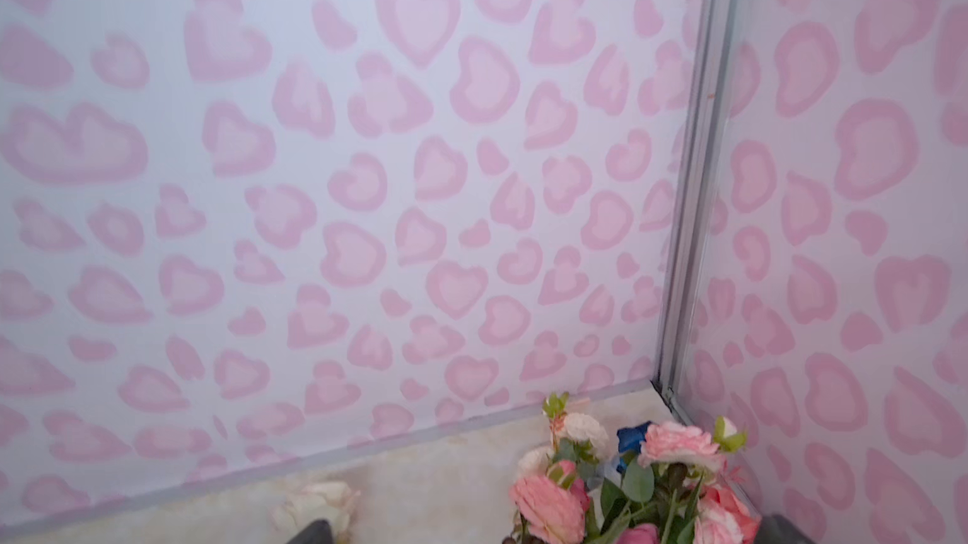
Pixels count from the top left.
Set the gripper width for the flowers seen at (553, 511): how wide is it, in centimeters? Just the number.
4.5
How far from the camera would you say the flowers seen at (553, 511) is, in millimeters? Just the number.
366
